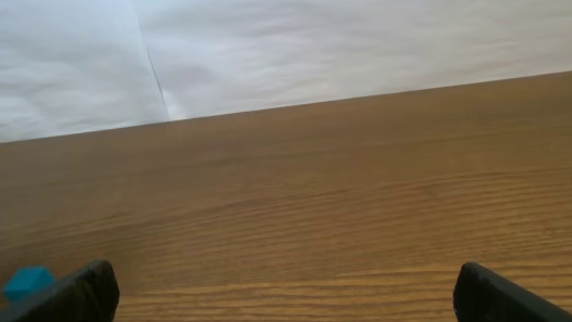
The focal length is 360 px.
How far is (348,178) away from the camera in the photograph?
0.428 metres

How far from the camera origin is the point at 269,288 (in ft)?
1.001

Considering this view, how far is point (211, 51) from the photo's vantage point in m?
0.586

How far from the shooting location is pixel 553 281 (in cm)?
27.5

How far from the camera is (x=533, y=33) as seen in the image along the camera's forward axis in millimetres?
574

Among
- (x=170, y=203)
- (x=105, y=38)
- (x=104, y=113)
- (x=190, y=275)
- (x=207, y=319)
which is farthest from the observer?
(x=104, y=113)

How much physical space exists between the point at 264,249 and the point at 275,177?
0.408 ft

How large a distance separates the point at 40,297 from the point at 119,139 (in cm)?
59.4

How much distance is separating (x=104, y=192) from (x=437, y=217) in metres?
0.413

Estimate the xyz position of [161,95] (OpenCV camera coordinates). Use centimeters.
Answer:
(-21.9, -11.5, 62.8)

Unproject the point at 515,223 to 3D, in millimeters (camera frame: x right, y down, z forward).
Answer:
(216, 59, 332)

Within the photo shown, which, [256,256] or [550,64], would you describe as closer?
[256,256]

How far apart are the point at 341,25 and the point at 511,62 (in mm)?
297

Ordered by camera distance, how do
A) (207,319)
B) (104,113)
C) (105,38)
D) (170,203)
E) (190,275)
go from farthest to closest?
(104,113) > (105,38) > (170,203) > (190,275) > (207,319)

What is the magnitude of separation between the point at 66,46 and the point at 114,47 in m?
0.079

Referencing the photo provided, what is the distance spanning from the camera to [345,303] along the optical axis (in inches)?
11.13

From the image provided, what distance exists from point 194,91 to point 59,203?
0.906 feet

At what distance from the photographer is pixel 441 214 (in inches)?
14.01

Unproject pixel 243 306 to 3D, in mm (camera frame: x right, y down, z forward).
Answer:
(-36, 122, 293)

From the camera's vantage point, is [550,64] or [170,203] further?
[550,64]

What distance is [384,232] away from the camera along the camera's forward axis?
0.344m

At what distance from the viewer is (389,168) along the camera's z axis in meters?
0.434

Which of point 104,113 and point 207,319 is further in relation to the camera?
point 104,113
